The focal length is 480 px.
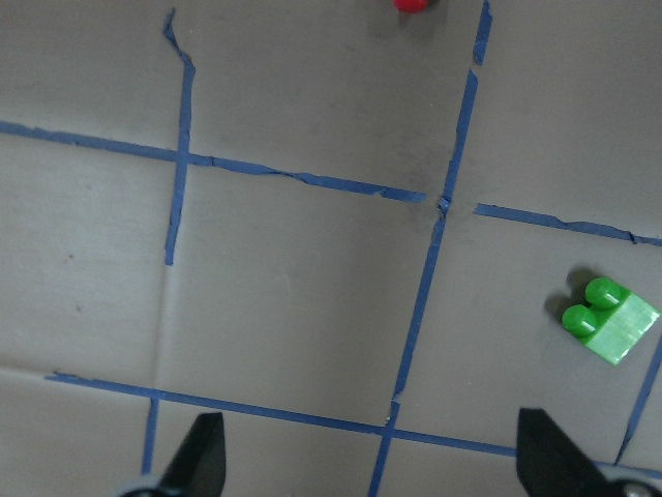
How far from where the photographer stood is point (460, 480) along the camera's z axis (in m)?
0.502

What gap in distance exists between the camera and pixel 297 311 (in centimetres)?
46.0

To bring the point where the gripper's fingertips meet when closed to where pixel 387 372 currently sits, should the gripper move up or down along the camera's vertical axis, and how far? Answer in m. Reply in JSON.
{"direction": "down", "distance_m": 0.066}

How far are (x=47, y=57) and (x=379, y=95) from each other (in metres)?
0.287

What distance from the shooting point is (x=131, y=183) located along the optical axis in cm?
43.3

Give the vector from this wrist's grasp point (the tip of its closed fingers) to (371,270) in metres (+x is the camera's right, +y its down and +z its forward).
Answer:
(0.022, -0.036, 0.290)

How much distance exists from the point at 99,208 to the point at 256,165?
151 mm

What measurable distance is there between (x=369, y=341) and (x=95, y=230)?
0.914ft

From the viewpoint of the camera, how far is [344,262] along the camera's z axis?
44.8cm

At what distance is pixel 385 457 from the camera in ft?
1.631

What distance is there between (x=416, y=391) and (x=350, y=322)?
10.0cm

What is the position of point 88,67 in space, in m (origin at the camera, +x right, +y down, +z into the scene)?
(-0.214, -0.153, 0.410)

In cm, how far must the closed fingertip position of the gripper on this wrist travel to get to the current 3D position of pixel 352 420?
34.9

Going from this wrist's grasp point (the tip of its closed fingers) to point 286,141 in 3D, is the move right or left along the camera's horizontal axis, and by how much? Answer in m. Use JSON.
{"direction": "left", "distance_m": 0.056}

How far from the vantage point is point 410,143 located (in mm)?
421

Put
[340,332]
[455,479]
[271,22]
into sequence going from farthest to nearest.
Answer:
[455,479], [340,332], [271,22]

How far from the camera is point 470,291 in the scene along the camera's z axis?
0.452 metres

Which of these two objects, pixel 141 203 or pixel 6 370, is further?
pixel 6 370

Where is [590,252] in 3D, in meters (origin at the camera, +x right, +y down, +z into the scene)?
(0.233, 0.006, 0.441)

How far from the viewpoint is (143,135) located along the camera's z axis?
1.387 ft

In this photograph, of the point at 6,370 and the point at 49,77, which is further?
the point at 6,370

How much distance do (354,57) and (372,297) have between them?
21.6cm

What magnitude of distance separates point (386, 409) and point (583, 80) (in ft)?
1.162

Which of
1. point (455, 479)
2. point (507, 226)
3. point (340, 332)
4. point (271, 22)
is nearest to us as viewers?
point (271, 22)

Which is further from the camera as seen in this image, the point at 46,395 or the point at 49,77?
the point at 46,395

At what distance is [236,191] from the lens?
17.06 inches

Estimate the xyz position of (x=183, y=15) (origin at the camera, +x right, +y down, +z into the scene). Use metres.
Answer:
(-0.128, -0.192, 0.398)
